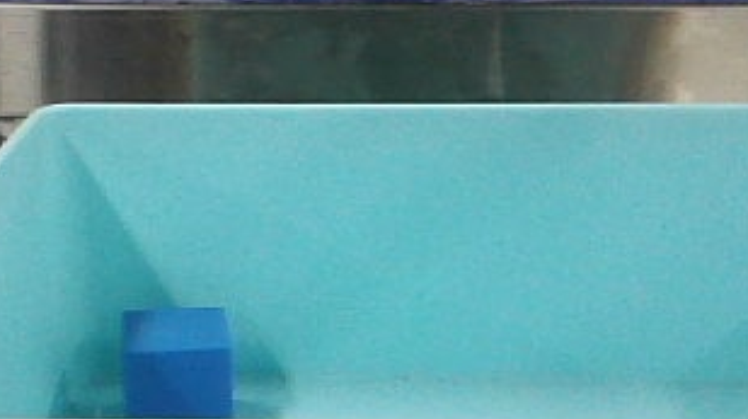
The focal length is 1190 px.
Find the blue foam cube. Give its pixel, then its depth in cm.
(180, 362), 37.6 cm
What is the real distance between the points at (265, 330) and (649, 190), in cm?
14.2
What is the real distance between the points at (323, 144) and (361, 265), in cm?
4.5
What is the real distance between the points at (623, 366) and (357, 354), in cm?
9.6
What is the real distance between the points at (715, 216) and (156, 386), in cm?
20.2
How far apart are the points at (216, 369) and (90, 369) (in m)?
0.073
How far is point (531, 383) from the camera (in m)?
0.429
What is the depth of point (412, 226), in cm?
41.4
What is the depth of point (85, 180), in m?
0.415
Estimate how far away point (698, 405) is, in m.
0.418
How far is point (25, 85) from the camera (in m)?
0.633
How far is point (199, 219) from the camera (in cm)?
41.9
